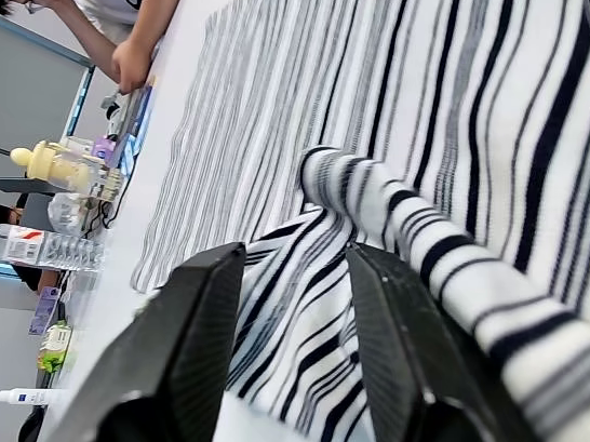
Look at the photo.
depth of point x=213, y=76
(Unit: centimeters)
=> around 38 cm
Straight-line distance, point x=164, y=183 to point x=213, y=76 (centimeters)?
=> around 14 cm
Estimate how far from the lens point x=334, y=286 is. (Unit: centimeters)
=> around 12 cm
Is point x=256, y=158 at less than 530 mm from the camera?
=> yes
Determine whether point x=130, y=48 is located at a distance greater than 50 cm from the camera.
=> yes
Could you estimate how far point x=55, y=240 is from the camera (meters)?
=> around 0.66 m
